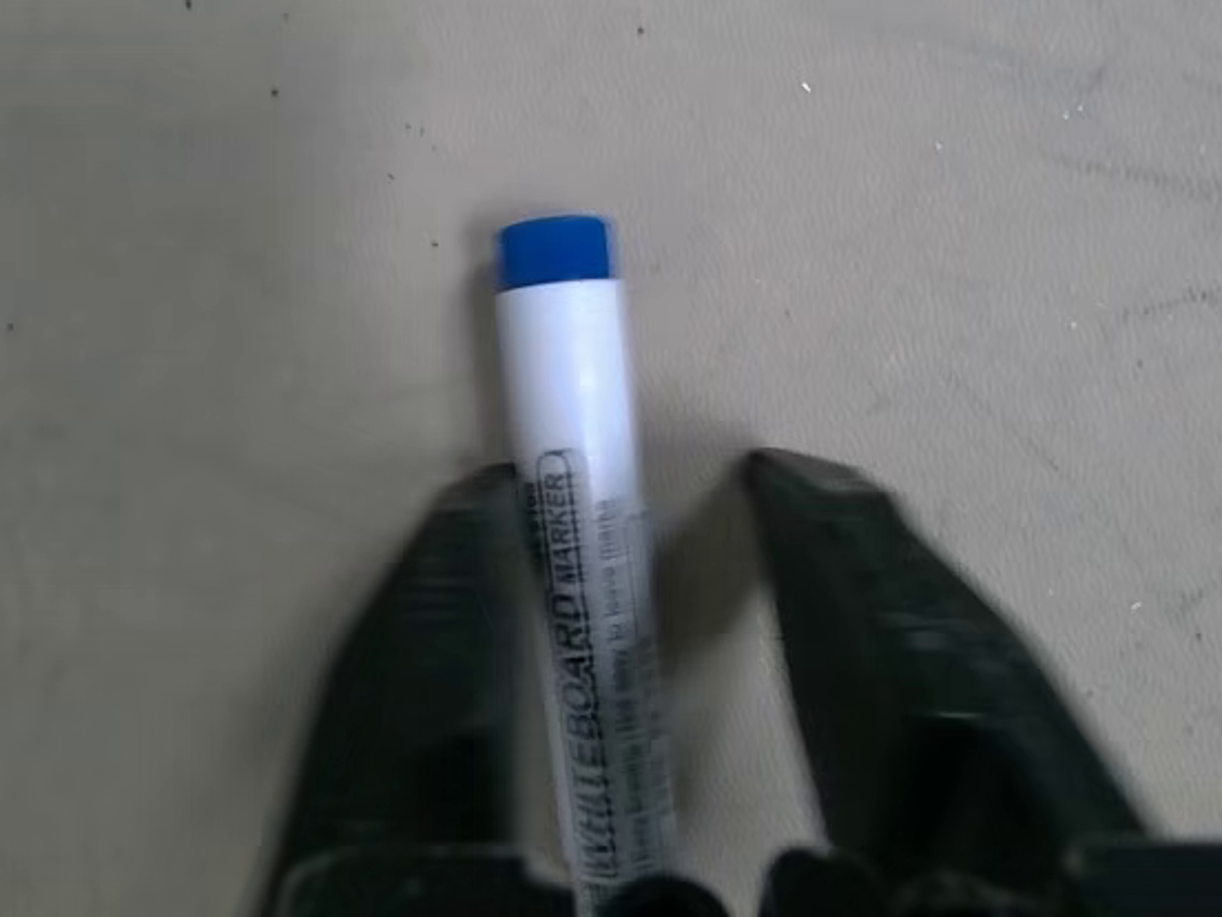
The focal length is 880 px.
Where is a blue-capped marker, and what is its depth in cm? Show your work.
Location: (567, 375)
Endpoints: (541, 569), (647, 558)
Span in pixels = sqrt((647 - 541)^2 + (569 - 558)^2) = 107 px
True span: about 1.2 cm
Distance from the camera = focal length * true span / span in pixels = 880 * 1.2 / 107 = 9.9 cm
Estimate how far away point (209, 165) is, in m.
0.104
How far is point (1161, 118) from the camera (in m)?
0.103
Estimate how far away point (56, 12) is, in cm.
10.3
